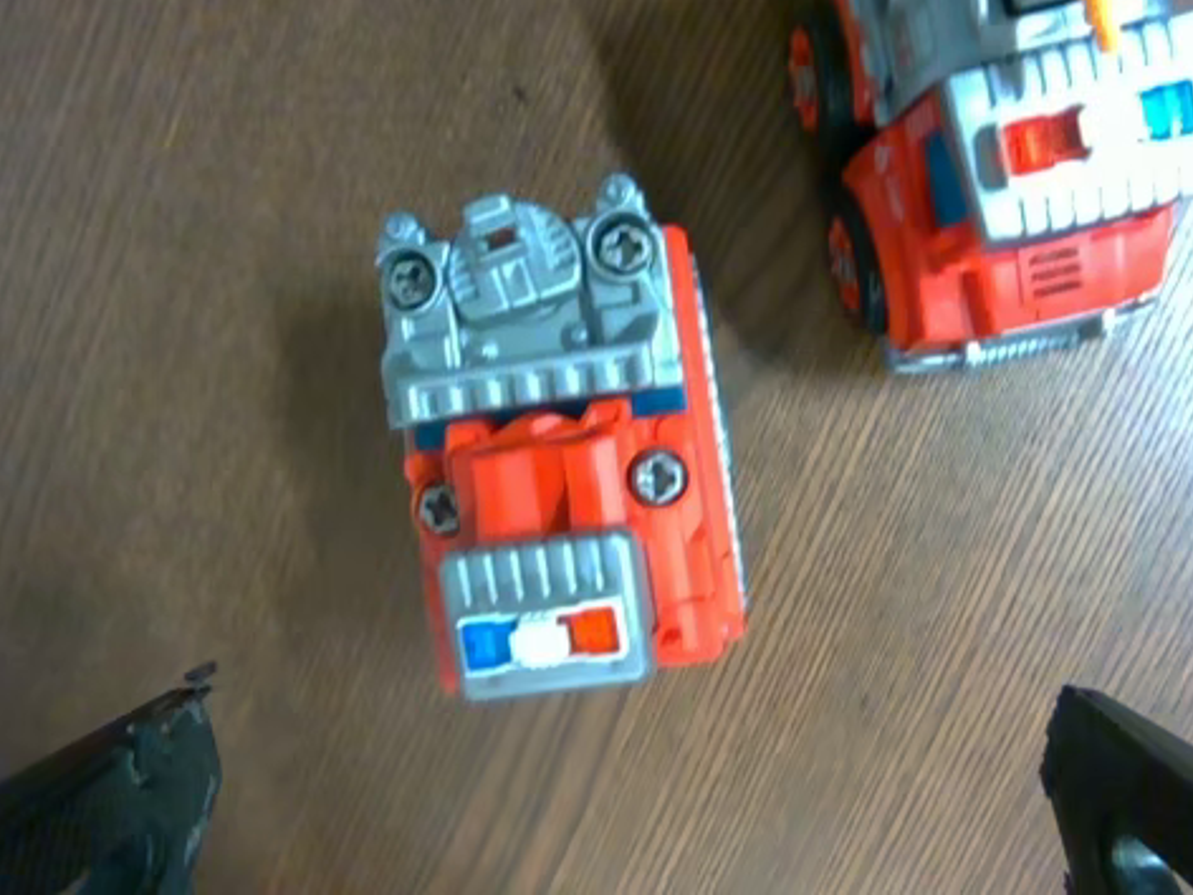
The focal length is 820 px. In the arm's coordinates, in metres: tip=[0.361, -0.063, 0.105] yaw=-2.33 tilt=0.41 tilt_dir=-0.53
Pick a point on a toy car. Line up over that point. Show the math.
Toy car: pixel (547, 362)
Where the gripper would land: (631, 652)
Gap right in the image ≈ -0.016 m
Gap up in the image ≈ 0.046 m
Image right, in the arm's axes = (cos(yaw), sin(yaw)) = (cos(-2.33), sin(-2.33)) = (-0.688, -0.725)
Image up, in the arm's axes = (-sin(yaw), cos(yaw)) = (0.725, -0.688)
Move = gap right × image right + gap up × image up = -0.016 × (-0.688, -0.725) + 0.046 × (0.725, -0.688) = (0.044, -0.020) m
Goal = tip + move = (0.361, -0.063) + (0.044, -0.020) = (0.405, -0.083) m
Length of the move = √(0.044² + (-0.020)²) = 0.048 m
Lined up to begin with (within 0.02 m)? 0.048 ≥ 0.02, so no
